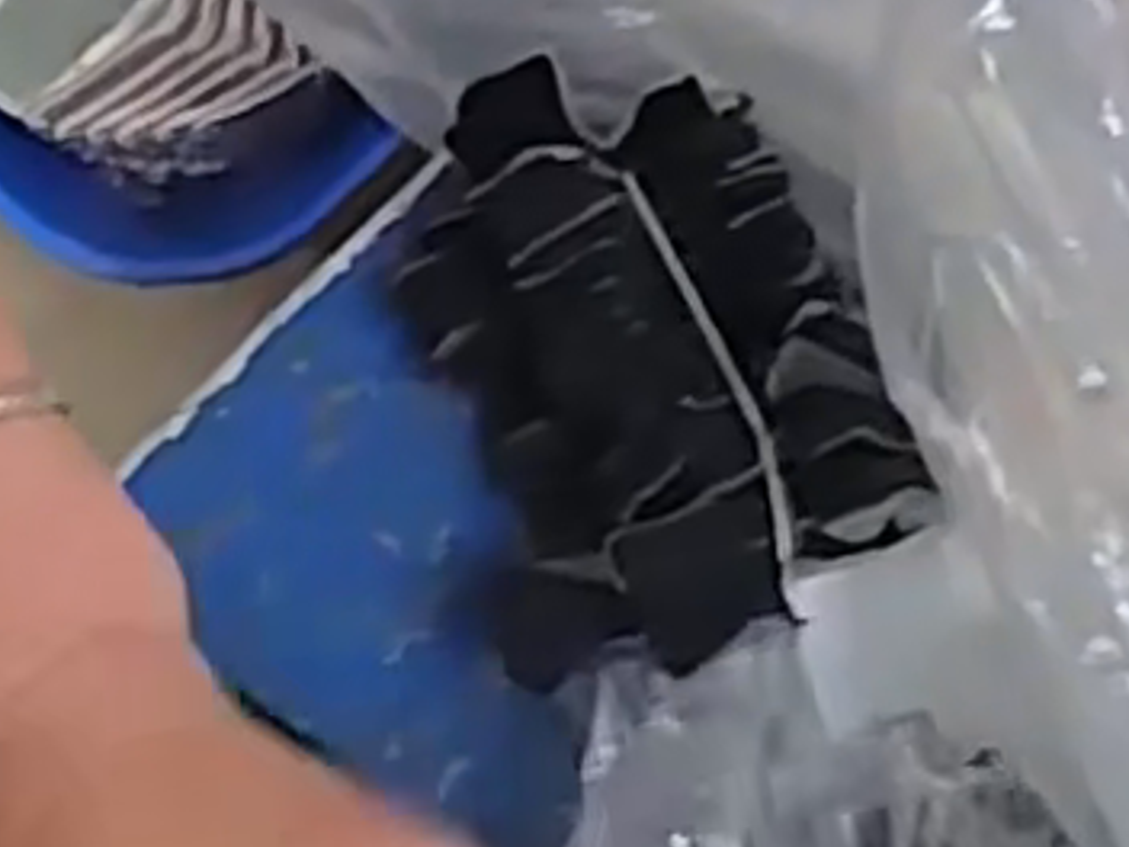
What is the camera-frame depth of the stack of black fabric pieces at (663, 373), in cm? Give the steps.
Opposite edges: (482, 79), (720, 651)
Physical size across the view ≈ 16.4 cm
Apparent size = √((720 - 482)² + (651 - 79)²) = 620 px
Focal length ≈ 2030 px
Depth = focal length × physical size / apparent size = 2030 × 16.4 / 620 = 53.7 cm
